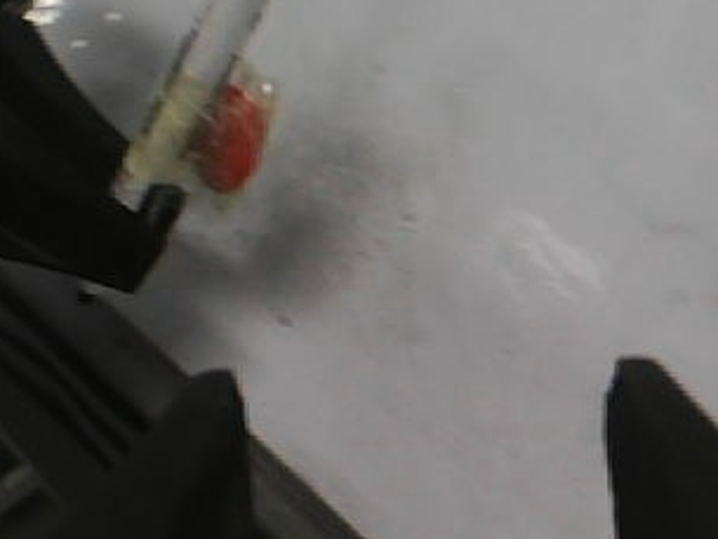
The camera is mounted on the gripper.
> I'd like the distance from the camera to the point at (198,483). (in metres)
0.092m
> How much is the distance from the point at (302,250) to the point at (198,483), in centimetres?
28.3cm
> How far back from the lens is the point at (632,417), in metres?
0.099m
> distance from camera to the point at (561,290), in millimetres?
312mm
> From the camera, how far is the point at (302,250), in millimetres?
374mm
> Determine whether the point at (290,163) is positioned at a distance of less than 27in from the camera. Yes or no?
Yes
